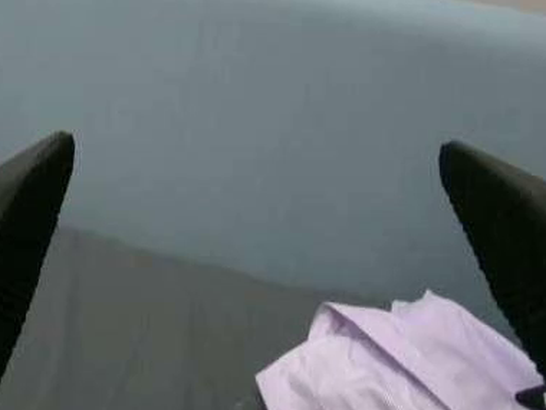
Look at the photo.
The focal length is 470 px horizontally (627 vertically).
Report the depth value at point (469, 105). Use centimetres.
The depth is 46.0 centimetres.

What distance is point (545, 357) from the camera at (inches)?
About 3.9 inches from the camera.

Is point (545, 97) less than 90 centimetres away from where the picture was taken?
Yes.

